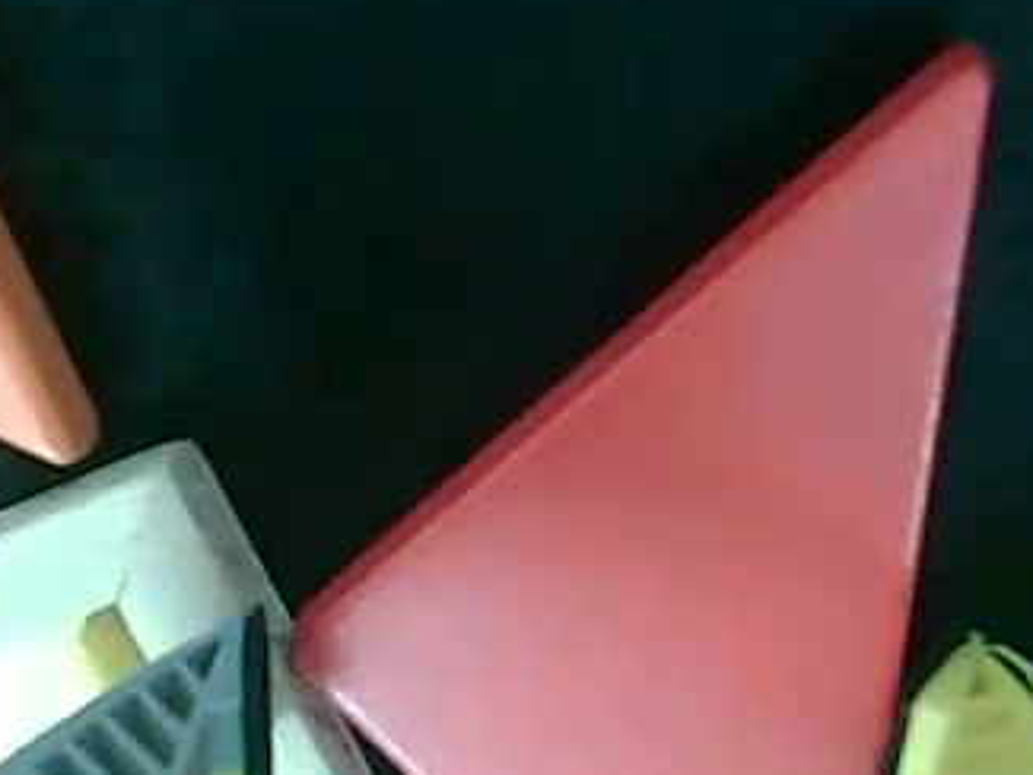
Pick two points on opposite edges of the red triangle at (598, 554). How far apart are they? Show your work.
Actual size ≈ 3.9 cm
Edge pixels: (402, 524), (911, 602)
Size in the image = √((911 - 402)² + (602 - 524)²) = 515 px
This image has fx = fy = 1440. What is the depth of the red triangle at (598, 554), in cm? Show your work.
Depth = focal length · actual size / size in the image = 1440 · 3.9 / 515 = 10.9 cm
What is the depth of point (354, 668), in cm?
11.8
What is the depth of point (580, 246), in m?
0.113
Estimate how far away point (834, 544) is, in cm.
10.9
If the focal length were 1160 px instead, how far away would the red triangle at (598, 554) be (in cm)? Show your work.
Depth = focal length · actual size / size in the image = 1160 · 3.9 / 515 = 8.8 cm
